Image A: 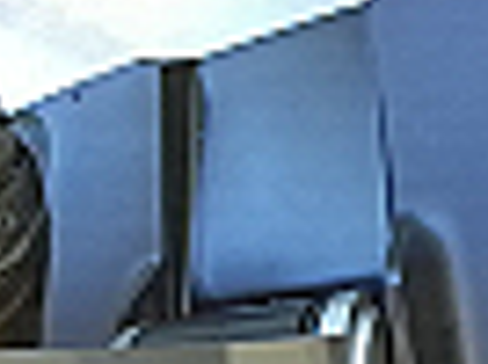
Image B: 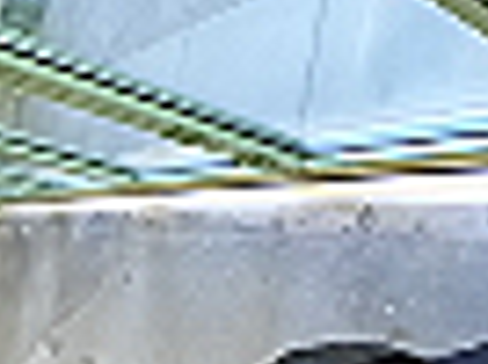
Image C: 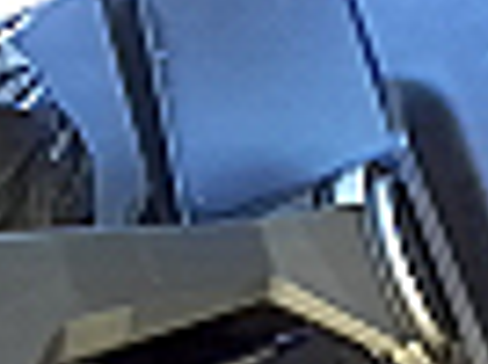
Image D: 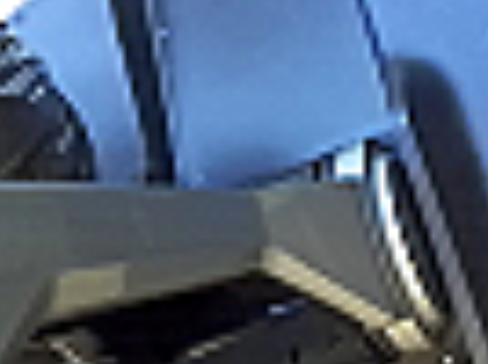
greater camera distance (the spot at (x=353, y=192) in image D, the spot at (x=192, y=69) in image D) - the spot at (x=192, y=69) in image D
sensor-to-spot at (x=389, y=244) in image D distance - 315 millimetres
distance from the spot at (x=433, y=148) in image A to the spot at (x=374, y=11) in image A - 117 millimetres
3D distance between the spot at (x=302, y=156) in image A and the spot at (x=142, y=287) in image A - 158 millimetres
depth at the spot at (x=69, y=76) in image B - 1331 millimetres
